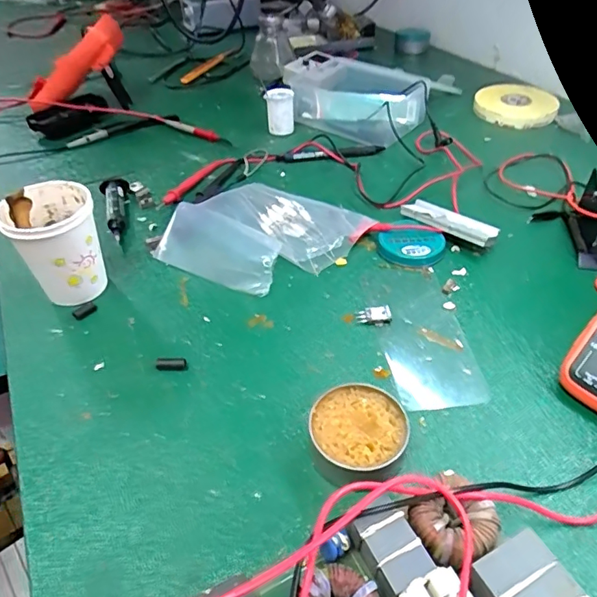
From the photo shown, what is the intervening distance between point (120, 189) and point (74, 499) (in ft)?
1.160

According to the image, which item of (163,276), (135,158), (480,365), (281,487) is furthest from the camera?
(135,158)

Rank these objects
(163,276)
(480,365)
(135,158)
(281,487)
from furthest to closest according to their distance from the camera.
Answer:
(135,158)
(163,276)
(480,365)
(281,487)

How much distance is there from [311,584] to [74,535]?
150 mm

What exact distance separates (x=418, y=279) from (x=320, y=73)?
0.451 meters

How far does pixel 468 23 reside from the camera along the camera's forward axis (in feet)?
3.745

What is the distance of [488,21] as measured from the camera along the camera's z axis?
3.760ft

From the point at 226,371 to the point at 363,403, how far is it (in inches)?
4.52

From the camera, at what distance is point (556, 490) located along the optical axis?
0.313 m

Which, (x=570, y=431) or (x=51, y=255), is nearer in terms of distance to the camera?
(x=570, y=431)

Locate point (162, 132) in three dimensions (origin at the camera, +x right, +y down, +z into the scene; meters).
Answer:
(-0.191, -0.233, 0.702)

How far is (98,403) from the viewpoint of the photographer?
369mm

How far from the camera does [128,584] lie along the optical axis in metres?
0.283

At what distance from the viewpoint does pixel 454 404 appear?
14.29 inches

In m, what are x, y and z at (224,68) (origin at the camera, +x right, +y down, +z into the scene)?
(-0.133, -0.416, 0.901)

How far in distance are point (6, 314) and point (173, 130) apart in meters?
0.360

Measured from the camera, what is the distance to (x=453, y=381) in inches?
14.91

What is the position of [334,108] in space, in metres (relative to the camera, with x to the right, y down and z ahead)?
(0.051, -0.268, 0.705)

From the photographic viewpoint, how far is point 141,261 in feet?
1.613

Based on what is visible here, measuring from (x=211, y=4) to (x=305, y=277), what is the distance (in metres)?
0.812

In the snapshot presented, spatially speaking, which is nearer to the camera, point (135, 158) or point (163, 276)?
point (163, 276)

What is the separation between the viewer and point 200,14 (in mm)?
1013

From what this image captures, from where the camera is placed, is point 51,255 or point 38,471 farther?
point 51,255
